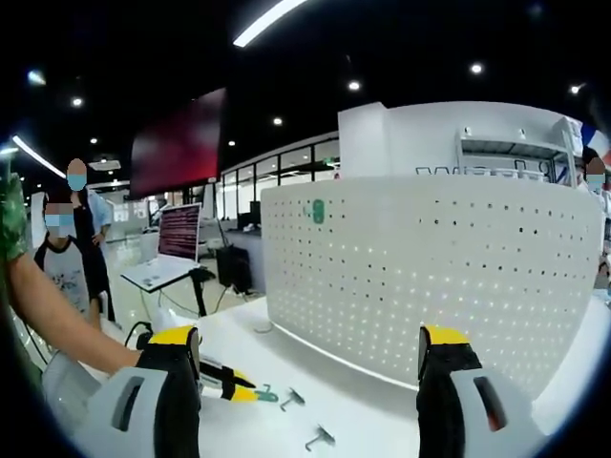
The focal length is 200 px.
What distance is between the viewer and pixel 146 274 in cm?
57.9

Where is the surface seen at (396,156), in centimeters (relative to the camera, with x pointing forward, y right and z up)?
(244.5, 121.3, 110.9)

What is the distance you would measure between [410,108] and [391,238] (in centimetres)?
292.2

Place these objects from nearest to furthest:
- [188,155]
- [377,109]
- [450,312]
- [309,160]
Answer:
[450,312] → [188,155] → [377,109] → [309,160]

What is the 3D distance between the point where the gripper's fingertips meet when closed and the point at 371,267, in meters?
0.203

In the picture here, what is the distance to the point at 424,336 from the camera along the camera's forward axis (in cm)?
8.2

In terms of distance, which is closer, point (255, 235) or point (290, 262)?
point (290, 262)

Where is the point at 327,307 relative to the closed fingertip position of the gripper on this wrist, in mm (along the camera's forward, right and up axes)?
(256, 27, -87)

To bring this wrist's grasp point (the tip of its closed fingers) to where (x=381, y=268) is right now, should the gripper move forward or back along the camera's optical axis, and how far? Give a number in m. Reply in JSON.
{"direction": "forward", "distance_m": 0.170}

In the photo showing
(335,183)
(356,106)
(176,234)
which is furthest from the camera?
(356,106)

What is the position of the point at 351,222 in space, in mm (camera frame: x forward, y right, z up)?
(326, 70, 22)

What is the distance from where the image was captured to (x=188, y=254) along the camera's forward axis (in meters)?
0.706

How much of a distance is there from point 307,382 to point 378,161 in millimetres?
2596

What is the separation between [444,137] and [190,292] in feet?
13.186

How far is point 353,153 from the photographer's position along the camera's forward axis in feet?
8.593

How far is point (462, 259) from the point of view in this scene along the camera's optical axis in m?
0.210

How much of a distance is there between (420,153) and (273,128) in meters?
3.066

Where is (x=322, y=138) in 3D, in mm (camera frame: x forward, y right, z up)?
(3802, 276, 2001)

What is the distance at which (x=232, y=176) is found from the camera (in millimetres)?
5525

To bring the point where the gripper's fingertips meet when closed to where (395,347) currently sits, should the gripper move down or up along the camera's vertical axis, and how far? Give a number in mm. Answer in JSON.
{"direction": "down", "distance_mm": 138}

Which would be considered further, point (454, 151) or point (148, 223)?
point (148, 223)

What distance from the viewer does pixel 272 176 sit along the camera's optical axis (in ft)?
15.791

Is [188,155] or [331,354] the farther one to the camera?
[188,155]

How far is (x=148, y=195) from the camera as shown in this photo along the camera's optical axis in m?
0.651

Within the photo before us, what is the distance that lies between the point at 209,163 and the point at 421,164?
8.350 ft

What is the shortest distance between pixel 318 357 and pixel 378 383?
15.0 cm

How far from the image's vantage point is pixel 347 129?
262.4cm
